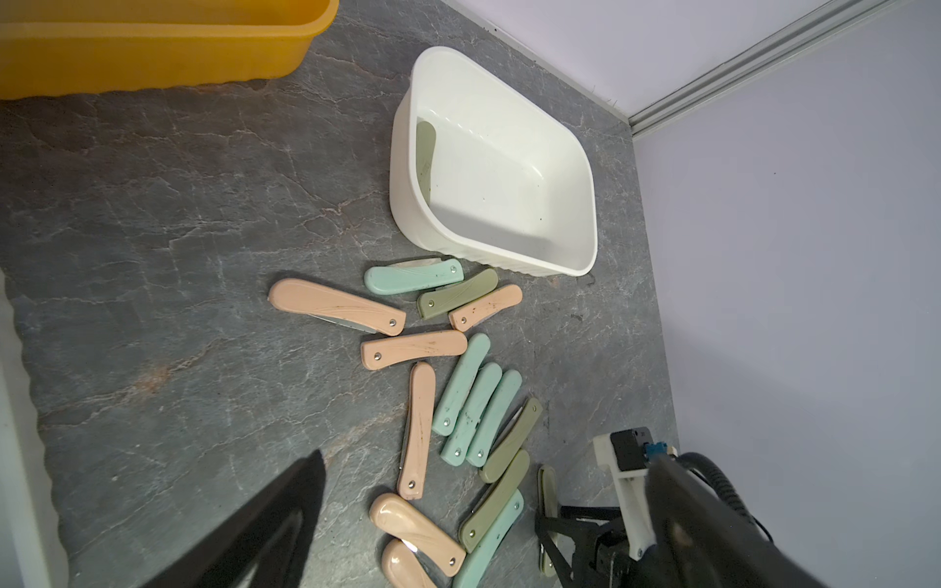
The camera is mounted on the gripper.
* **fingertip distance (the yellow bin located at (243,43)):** 0.245m
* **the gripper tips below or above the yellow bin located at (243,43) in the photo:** Below
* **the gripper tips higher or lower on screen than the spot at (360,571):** Higher
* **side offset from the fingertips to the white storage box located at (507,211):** Right by 0.041m
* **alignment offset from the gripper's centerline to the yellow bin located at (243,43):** Left by 0.133m, then up by 0.121m
